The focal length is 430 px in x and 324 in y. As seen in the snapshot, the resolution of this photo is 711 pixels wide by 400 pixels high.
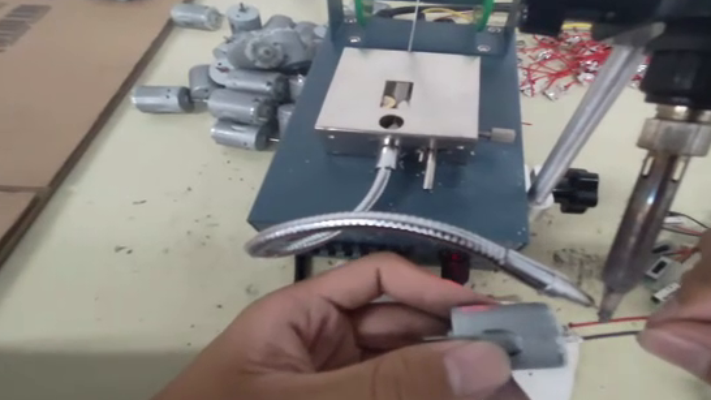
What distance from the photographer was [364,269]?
0.155 meters

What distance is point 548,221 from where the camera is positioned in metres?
0.237

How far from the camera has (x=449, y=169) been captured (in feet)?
0.591

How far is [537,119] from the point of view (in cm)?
28.0

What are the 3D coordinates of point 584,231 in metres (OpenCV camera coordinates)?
(0.129, 0.023, 0.232)

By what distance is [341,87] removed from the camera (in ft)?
0.583

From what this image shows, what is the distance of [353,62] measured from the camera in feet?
0.608

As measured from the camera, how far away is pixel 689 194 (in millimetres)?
239

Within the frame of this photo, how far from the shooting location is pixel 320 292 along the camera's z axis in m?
0.152

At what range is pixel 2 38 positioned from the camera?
34.8cm
